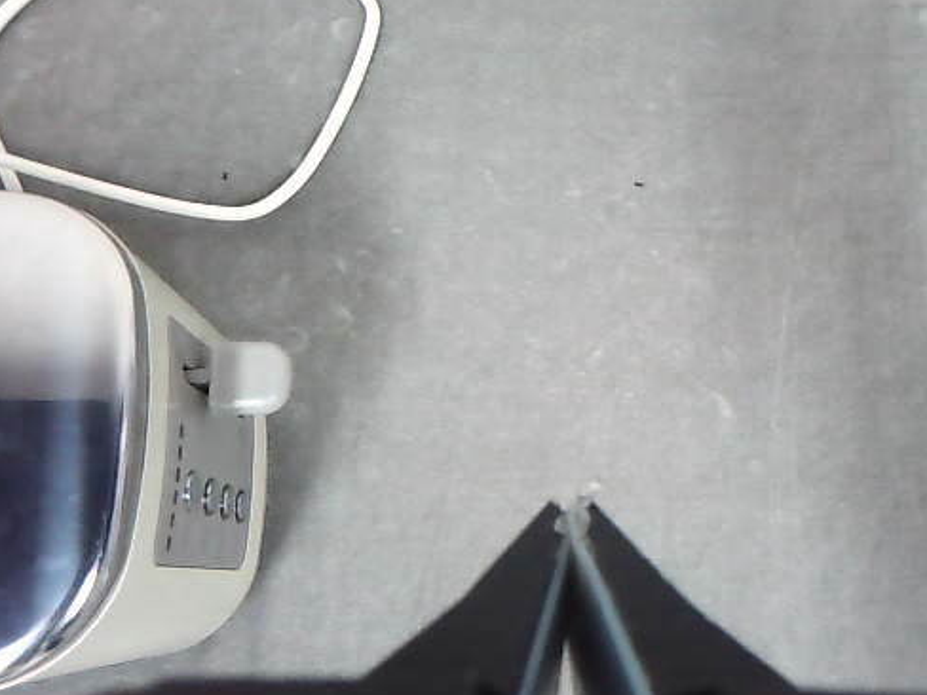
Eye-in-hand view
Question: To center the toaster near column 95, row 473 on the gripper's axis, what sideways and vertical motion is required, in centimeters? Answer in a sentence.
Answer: In the gripper's own frame, pointing the fingers straight at the toaster near column 95, row 473 calls for a shift of 14 cm to the left and 5 cm down.

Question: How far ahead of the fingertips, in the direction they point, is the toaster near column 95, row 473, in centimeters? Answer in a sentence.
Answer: The forward offset of the toaster near column 95, row 473 from the gripper's fingertips along the gripper's axis is 10 cm.

